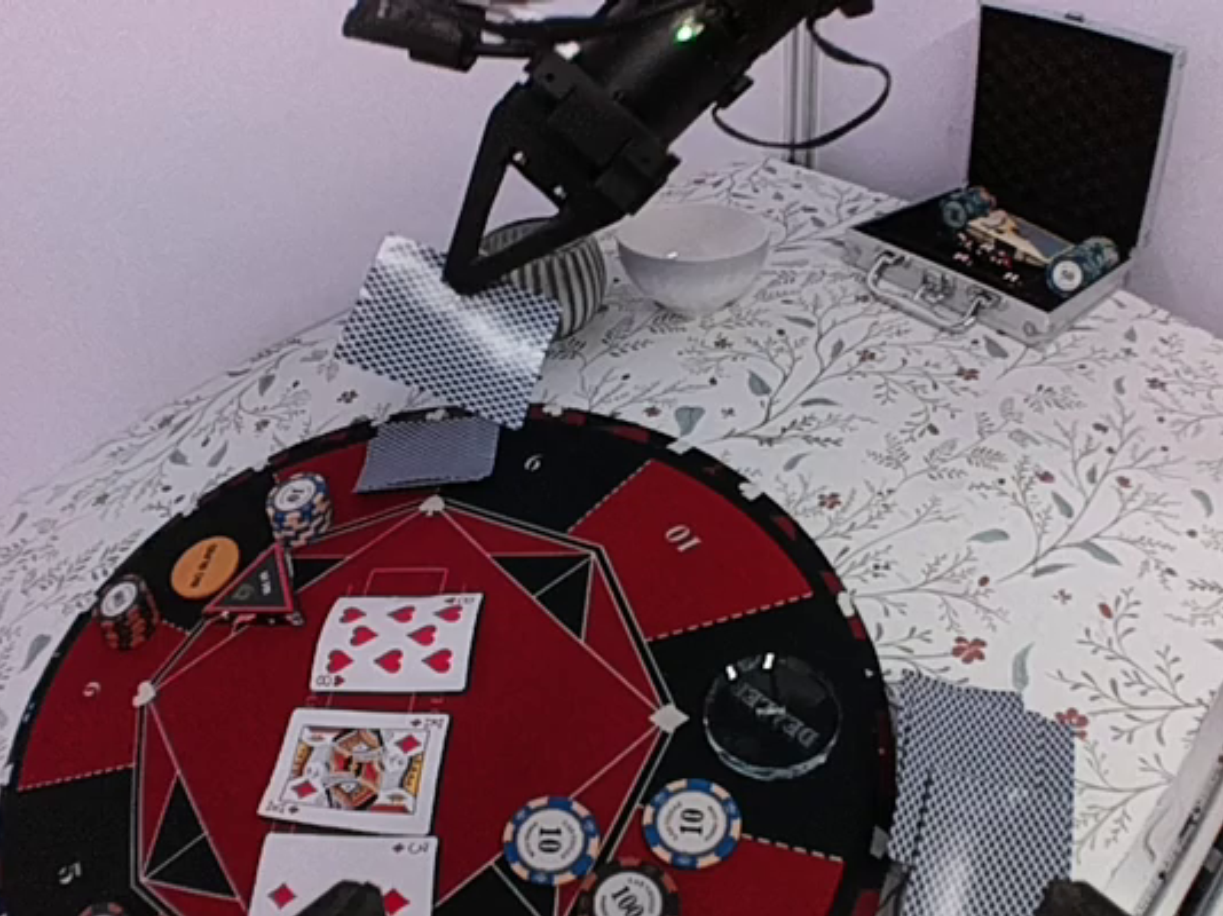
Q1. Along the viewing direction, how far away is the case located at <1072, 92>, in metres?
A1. The camera is separated from the case located at <1072, 92> by 0.58 m.

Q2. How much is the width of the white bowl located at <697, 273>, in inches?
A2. From the image, the width of the white bowl located at <697, 273> is estimated at 4 in.

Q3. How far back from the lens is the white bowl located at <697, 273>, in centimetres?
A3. The range from the camera to the white bowl located at <697, 273> is 54 cm.

